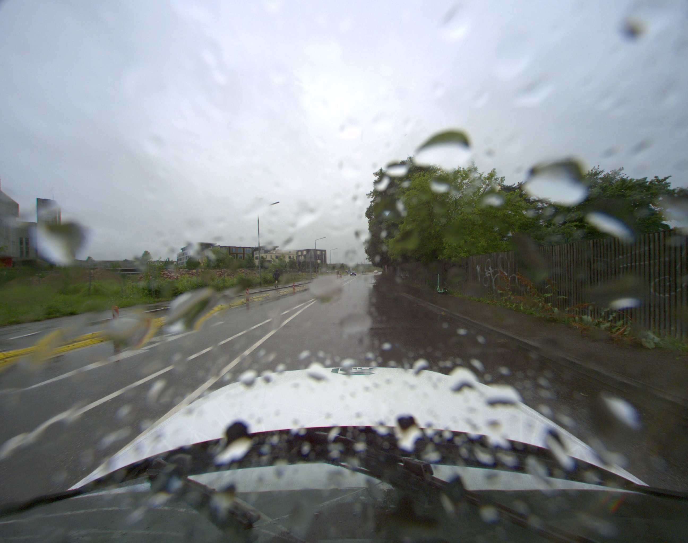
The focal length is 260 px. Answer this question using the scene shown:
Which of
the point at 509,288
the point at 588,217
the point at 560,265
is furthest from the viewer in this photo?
the point at 588,217

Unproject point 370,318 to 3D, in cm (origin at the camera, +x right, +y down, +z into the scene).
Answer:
(70, 154, 832)

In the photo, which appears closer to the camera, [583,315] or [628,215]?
[583,315]

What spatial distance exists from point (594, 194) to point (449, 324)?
197 feet

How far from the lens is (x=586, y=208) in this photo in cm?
4682

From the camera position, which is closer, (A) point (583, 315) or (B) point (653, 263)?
(B) point (653, 263)

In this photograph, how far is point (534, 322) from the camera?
263 inches

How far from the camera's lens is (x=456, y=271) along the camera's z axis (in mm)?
14292

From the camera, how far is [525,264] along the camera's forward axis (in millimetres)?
8604

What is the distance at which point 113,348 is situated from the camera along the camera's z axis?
6491 millimetres

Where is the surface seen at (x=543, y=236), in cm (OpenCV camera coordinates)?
(3510, -594, 4634)

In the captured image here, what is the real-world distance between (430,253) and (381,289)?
169 ft

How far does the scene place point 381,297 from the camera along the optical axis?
6836 centimetres

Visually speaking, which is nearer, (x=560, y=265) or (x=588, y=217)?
(x=560, y=265)

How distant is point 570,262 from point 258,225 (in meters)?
26.0

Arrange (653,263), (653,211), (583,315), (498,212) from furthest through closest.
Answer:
(653,211)
(498,212)
(583,315)
(653,263)

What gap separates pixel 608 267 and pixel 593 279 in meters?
0.46

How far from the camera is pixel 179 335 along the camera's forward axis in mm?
6386

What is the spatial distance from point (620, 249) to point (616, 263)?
0.32 meters

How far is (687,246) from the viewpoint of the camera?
4499 millimetres

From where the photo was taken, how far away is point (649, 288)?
5.08m

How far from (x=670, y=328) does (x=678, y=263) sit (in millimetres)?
1163

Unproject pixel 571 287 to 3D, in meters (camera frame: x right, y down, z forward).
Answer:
(5.94, 0.46, 6.87)
